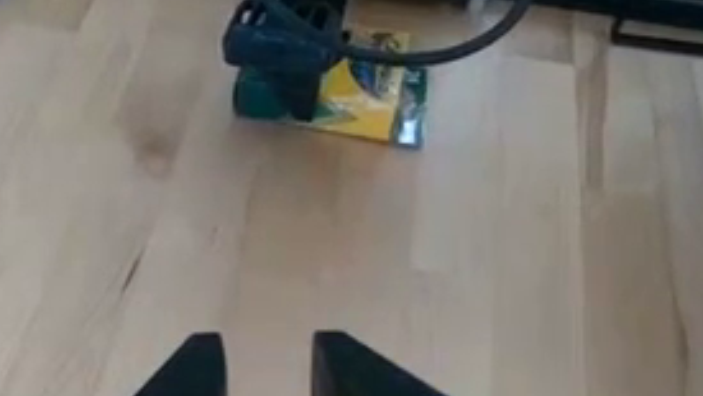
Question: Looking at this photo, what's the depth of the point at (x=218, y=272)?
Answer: 44.5 cm

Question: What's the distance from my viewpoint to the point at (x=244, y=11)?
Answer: 43.5 cm

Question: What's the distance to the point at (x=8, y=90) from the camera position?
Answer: 50.6 cm

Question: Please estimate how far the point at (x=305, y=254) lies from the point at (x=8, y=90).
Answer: 22.2 cm

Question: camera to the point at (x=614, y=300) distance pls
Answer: 48.0 cm

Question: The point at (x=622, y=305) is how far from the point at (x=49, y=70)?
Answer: 37.3 cm

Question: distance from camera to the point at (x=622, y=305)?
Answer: 48.0 cm

